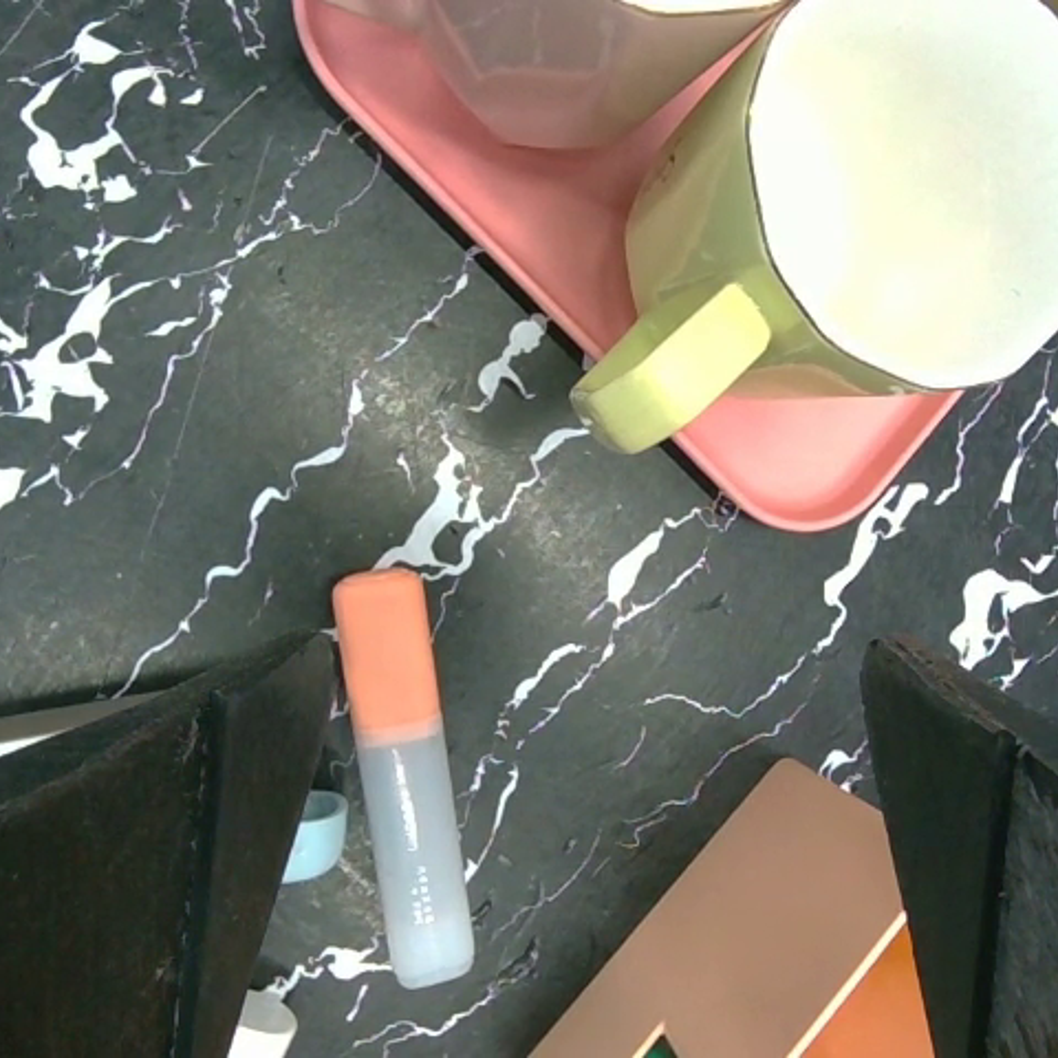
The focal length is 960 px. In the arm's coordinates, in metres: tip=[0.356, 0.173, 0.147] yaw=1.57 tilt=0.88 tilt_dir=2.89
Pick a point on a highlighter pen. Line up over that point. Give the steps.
Highlighter pen: at (382, 622)
Spot straight below the gripper: (472, 586)
Offset right in the picture ≈ -0.026 m
Offset up in the picture ≈ -0.007 m
Picture right, in the arm's axes = (cos(yaw), sin(yaw)) = (cos(1.57), sin(1.57)) = (0.001, 1.000)
Picture up, in the arm's axes = (-sin(yaw), cos(yaw)) = (-1.000, 0.001)
Move = offset right * picture right + offset up * picture up = -0.026 * (0.001, 1.000) + (-0.007) * (-1.000, 0.001) = (0.007, -0.026) m
Goal = tip + move = (0.356, 0.173) + (0.007, -0.026) = (0.363, 0.147) m
Distance to move = sqrt(0.007^2 + (-0.026)^2) = 0.027 m
Lined up before moving (within 0.02 m)? 0.027 >= 0.02, so no
